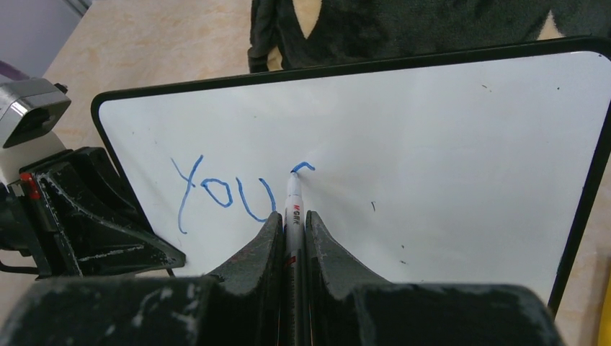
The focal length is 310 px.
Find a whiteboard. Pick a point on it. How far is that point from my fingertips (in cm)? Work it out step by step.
Where the fingertips would meet: at (297, 218), depth ≈ 14.9 cm
Whiteboard: at (452, 145), depth ≈ 16.1 cm
Ahead = object depth - fingertip depth = 16.1 - 14.9 = 1.2 cm
Right of the fingertips ≈ 8.0 cm
Down from the fingertips ≈ -3.6 cm
Straight-line distance = sqrt(ahead^2 + right^2 + down^2) = sqrt(1.2^2 + 8.0^2 + (-3.6)^2) = 8.9 cm
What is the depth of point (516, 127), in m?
0.148
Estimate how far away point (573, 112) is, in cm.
13.9
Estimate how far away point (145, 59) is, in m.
0.523
